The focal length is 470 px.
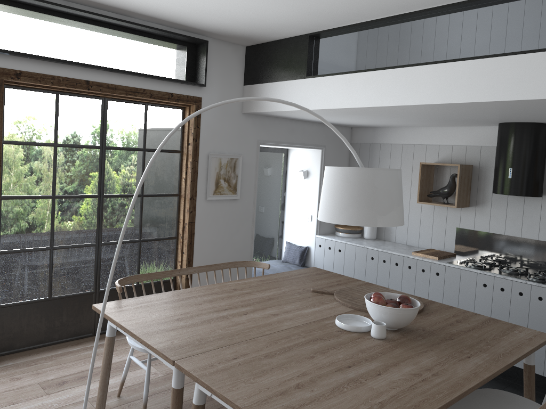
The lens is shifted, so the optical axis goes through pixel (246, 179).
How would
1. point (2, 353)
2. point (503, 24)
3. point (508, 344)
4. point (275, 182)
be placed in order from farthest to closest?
point (275, 182) > point (2, 353) > point (503, 24) > point (508, 344)

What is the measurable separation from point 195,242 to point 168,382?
1.51 metres

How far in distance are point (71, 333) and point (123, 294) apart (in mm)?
553

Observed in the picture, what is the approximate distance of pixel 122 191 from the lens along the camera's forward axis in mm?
4322

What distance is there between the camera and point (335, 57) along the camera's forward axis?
4.15 metres

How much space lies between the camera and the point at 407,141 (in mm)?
5618

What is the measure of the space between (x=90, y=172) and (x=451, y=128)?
383 centimetres

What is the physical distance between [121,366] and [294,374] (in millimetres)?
2090

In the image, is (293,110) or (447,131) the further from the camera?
(447,131)

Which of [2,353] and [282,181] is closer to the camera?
[2,353]

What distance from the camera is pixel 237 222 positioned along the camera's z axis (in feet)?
16.6

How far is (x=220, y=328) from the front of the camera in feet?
8.50

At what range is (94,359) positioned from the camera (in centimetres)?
255

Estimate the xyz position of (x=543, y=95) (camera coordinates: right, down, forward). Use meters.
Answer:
(1.79, -0.51, 2.85)

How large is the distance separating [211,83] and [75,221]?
1842 millimetres

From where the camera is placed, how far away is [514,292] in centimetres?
418

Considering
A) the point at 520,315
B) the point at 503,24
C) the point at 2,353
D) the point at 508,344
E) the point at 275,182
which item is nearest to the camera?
the point at 508,344

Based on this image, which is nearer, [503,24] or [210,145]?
[503,24]

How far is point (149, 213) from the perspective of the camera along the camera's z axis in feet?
14.8

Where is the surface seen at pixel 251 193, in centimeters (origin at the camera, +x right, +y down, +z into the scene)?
(7, 16, 517)

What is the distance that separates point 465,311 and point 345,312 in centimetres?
85

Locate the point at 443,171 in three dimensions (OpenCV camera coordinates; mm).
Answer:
(2213, -84, 5264)

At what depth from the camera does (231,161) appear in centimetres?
491
